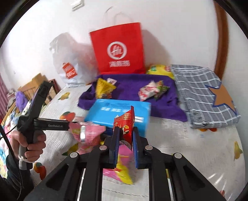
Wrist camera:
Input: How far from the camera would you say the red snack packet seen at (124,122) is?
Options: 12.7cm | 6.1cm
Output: 12.7cm
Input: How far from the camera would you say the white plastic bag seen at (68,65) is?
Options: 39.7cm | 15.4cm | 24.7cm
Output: 39.7cm
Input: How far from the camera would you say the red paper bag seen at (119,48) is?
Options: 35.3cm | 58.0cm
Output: 35.3cm
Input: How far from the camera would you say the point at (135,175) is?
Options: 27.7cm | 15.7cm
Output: 15.7cm
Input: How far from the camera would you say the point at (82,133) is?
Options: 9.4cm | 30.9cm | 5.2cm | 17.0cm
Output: 17.0cm
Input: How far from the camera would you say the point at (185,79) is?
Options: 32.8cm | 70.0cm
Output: 32.8cm
